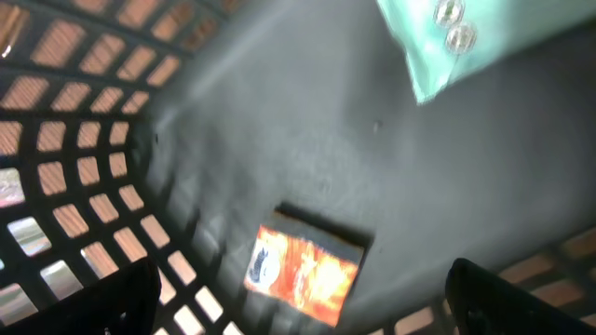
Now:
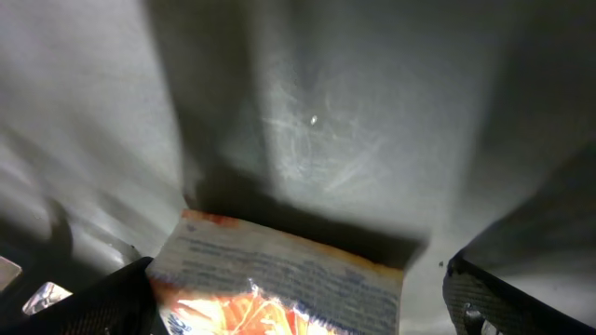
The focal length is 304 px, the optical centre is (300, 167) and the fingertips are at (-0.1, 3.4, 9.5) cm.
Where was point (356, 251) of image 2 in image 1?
[344, 238]
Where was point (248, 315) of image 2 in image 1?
[296, 252]
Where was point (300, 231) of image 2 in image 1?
[321, 227]
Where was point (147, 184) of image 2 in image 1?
[251, 205]
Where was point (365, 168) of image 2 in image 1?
[350, 197]
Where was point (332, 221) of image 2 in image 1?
[334, 225]
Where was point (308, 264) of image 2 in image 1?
[324, 236]
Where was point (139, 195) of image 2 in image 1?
[247, 210]
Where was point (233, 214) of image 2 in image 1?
[293, 215]
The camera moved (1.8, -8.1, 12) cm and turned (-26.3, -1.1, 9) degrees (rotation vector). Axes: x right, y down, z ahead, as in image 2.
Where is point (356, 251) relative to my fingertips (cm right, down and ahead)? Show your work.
Match in image 1: (344, 238)
Lens distortion: small
Without the rotation = (344, 238) rotated by (26.3, 1.1, -9) degrees = (350, 88)
Shift in y = 88 - 251 = -163 px
Pixels from centre = 88 - 167 = -79 px
Depth = (focal length × move down - pixels from centre × move ahead) / shift = (304 × (-8.1) - (-79) × 12) / (-163) = (-2462.4 - (-948)) / (-163) = -1514.4 / (-163) = 9.3 cm
Right of the camera = (x - centre x) × depth / focal length = (356 - 300) × 9.3 / 304 = 1.7 cm
Down from the camera = (y - centre y) × depth / focal length = (251 - 167) × 9.3 / 304 = 2.6 cm
From the fingertips = (right, down, depth) - fingertips = (1.7, 2.6, 9.3) - (-0.1, 3.4, 9.5) = (1.8, -0.8, -0.2) cm
Would the fingertips close on that exact spot? yes
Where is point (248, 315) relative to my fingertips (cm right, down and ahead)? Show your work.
Match in image 1: (296, 252)
Lens distortion: small
Without the rotation = (296, 252) rotated by (26.3, 1.1, -9) degrees = (304, 109)
Shift in y = 109 - 315 = -206 px
Pixels from centre = 109 - 167 = -58 px
Depth = (focal length × move down - pixels from centre × move ahead) / shift = (304 × (-8.1) - (-58) × 12) / (-206) = (-2462.4 - (-696)) / (-206) = -1766.4 / (-206) = 8.6 cm
Right of the camera = (x - centre x) × depth / focal length = (248 - 300) × 8.6 / 304 = -1.5 cm
Down from the camera = (y - centre y) × depth / focal length = (315 - 167) × 8.6 / 304 = 4.2 cm
From the fingertips = (right, down, depth) - fingertips = (-1.5, 4.2, 8.6) - (-0.1, 3.4, 9.5) = (-1.4, 0.8, -0.9) cm
Would the fingertips close on that exact spot? yes
